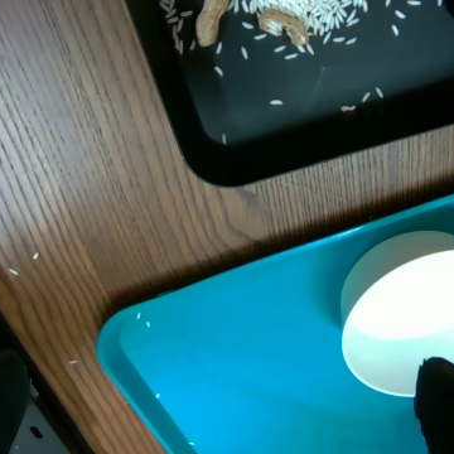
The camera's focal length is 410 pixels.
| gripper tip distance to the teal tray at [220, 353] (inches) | 9.5 |
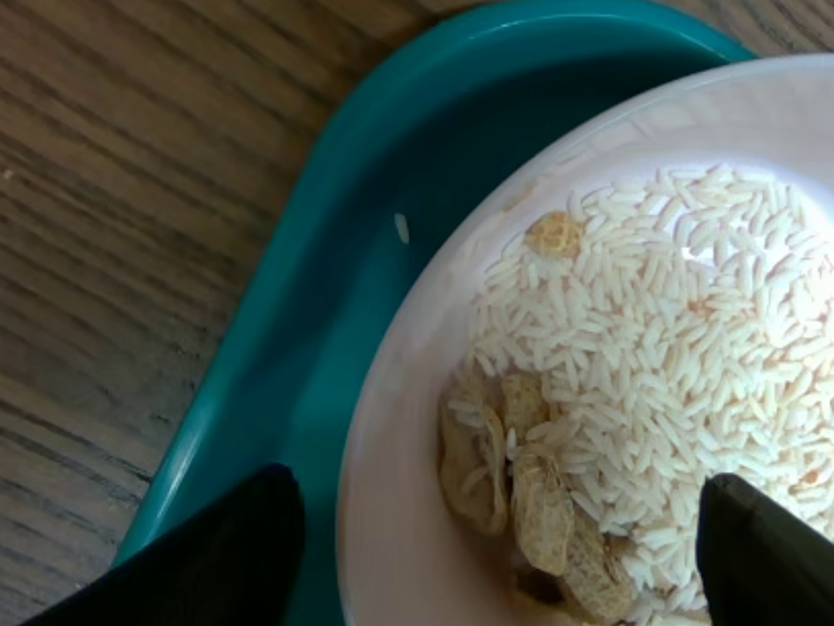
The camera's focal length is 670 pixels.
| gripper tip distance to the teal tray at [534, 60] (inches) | 2.7 |
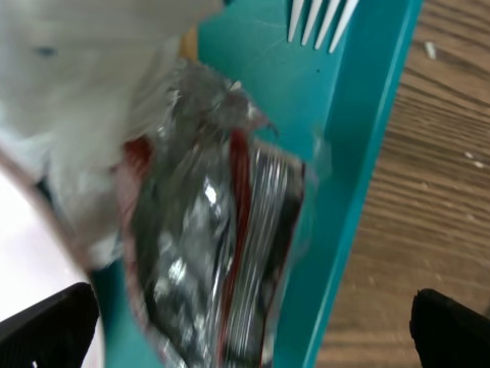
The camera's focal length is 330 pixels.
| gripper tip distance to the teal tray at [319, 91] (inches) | 3.1 |
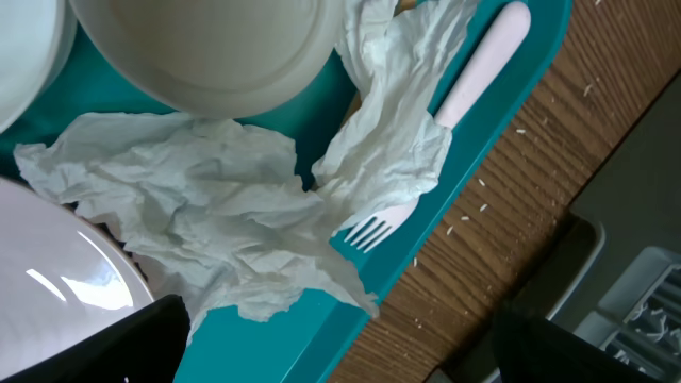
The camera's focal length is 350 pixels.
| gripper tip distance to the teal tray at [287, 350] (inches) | 5.4 |
